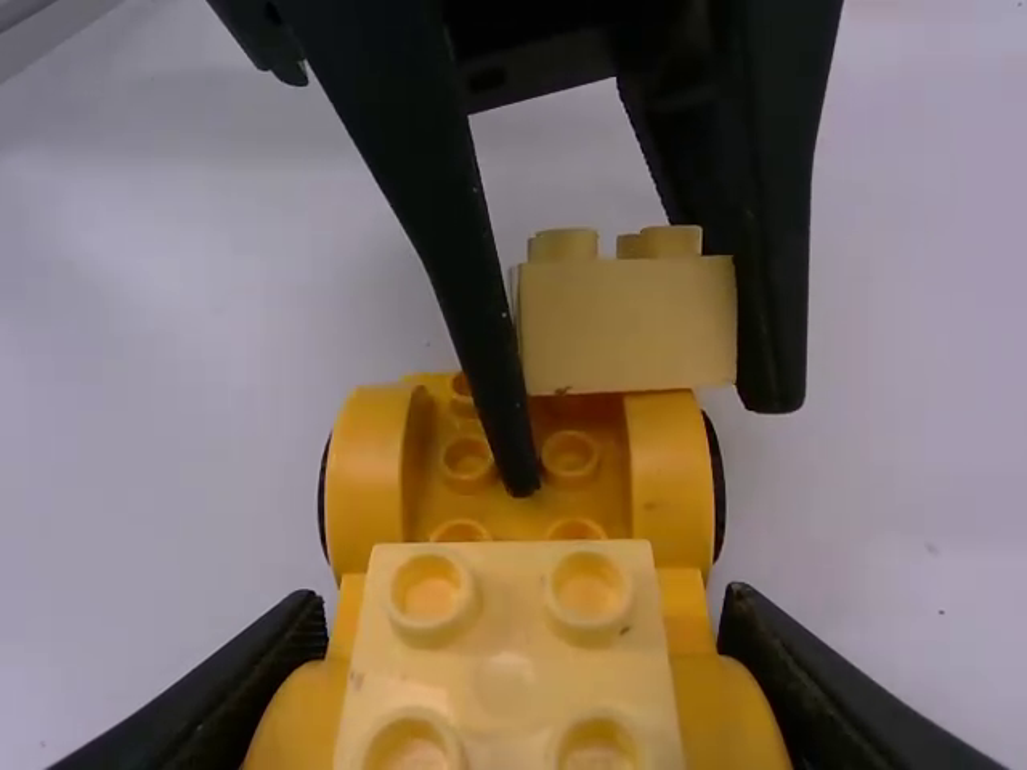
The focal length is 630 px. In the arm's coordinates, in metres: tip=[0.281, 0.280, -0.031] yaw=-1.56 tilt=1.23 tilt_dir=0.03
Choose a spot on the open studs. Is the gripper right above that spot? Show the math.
Open studs: pixel (568, 456)
Going straight down, the gripper lands at: (520, 623)
Offset right in the picture ≈ 0.008 m
Offset up in the picture ≈ 0.020 m
Picture right, in the arm's axes = (cos(yaw), sin(yaw)) = (cos(-1.56), sin(-1.56)) = (0.011, -1.000)
Picture up, in the arm's axes = (-sin(yaw), cos(yaw)) = (1.000, 0.011)
Move = offset right × picture right + offset up × picture up = 0.008 × (0.011, -1.000) + 0.020 × (1.000, 0.011) = (0.020, -0.008) m
Target = tip + move = (0.281, 0.280) + (0.020, -0.008) = (0.301, 0.272) m
Distance to move = √(0.020² + (-0.008)²) = 0.022 m
Lined up (within 0.02 m)? 0.022 ≥ 0.02, so no
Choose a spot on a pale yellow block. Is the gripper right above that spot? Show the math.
Pale yellow block: pixel (626, 326)
Going straight down, the gripper lands at: (520, 623)
Offset right in the picture ≈ 0.017 m
Offset up in the picture ≈ 0.029 m
Picture right, in the arm's axes = (cos(yaw), sin(yaw)) = (cos(-1.56), sin(-1.56)) = (0.011, -1.000)
Picture up, in the arm's axes = (-sin(yaw), cos(yaw)) = (1.000, 0.011)
Move = offset right × picture right + offset up × picture up = 0.017 × (0.011, -1.000) + 0.029 × (1.000, 0.011) = (0.029, -0.017) m
Target = tip + move = (0.281, 0.280) + (0.029, -0.017) = (0.310, 0.263) m
Distance to move = √(0.029² + (-0.017)²) = 0.034 m
Lined up (within 0.02 m)? 0.034 ≥ 0.02, so no
